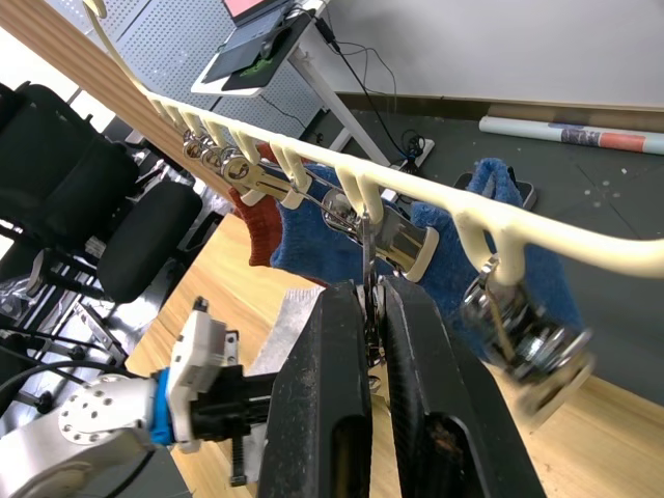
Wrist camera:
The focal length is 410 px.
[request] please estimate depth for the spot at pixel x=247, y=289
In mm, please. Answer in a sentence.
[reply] I'd estimate 592 millimetres.
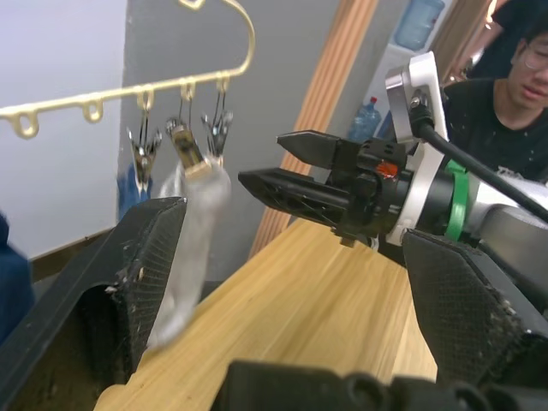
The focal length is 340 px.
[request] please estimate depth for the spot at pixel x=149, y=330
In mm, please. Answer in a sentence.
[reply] I'd estimate 76 millimetres.
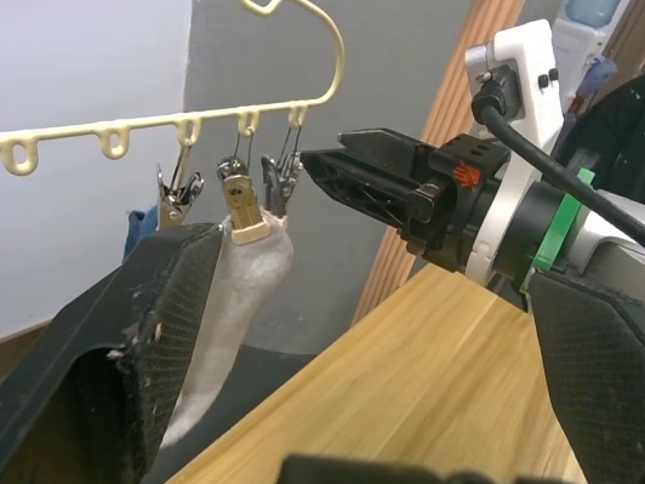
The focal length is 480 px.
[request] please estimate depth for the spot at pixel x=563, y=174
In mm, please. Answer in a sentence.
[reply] I'd estimate 150 millimetres.
